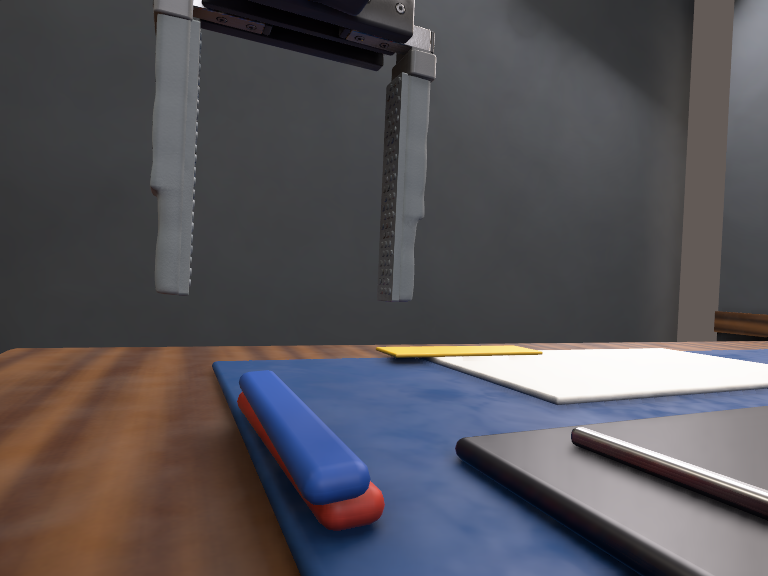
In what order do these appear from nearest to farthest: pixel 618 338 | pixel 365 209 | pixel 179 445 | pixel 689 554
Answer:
pixel 689 554 < pixel 179 445 < pixel 365 209 < pixel 618 338

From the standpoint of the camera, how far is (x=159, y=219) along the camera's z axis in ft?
0.557

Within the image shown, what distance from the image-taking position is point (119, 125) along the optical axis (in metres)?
1.252

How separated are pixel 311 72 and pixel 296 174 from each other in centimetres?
31.9

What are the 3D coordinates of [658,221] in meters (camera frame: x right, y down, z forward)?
(1.219, -0.295, 2.108)

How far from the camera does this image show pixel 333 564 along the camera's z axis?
0.414 ft

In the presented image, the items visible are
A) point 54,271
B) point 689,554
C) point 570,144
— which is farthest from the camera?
point 570,144

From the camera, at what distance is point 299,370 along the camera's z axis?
39.6cm

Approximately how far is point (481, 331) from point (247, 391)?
5.135ft

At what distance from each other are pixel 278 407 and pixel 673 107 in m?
2.505

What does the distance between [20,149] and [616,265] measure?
2.072 m

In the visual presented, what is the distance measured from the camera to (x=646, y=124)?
6.763 ft

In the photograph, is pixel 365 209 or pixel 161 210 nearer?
pixel 161 210

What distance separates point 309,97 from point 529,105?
33.84 inches

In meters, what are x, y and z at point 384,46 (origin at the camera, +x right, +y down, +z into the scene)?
(0.000, -0.104, 0.204)

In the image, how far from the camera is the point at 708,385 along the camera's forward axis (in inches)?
15.07

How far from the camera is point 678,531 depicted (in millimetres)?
133

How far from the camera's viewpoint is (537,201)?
1828 mm

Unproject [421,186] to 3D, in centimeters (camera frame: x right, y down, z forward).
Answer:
(1.7, -4.5, 21.0)

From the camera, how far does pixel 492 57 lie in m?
1.726

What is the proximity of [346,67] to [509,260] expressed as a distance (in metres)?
0.882

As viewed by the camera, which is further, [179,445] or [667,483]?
[179,445]
